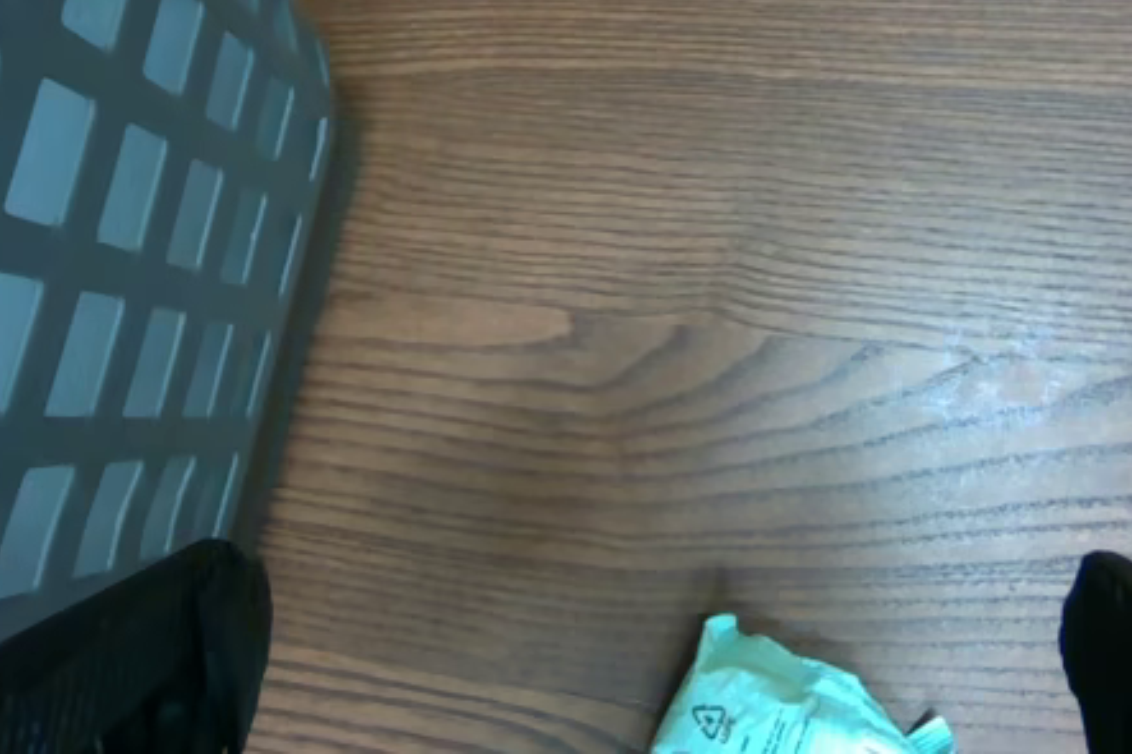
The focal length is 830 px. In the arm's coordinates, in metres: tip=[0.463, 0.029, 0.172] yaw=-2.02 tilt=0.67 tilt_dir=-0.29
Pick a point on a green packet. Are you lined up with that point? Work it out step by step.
Green packet: at (767, 701)
Where the gripper would land if lowered straight down: (720, 510)
Offset right in the picture ≈ 0.014 m
Offset up in the picture ≈ -0.051 m
Picture right, in the arm's axes = (cos(yaw), sin(yaw)) = (cos(-2.02), sin(-2.02)) = (-0.434, -0.901)
Picture up, in the arm's axes = (-sin(yaw), cos(yaw)) = (0.901, -0.434)
Move = offset right * picture right + offset up * picture up = 0.014 * (-0.434, -0.901) + (-0.051) * (0.901, -0.434) = (-0.052, 0.010) m
Target = tip + move = (0.463, 0.029) + (-0.052, 0.010) = (0.411, 0.039) m
Distance to move = sqrt((-0.052)^2 + 0.010^2) = 0.053 m
Lined up (within 0.02 m)? 0.053 >= 0.02, so no
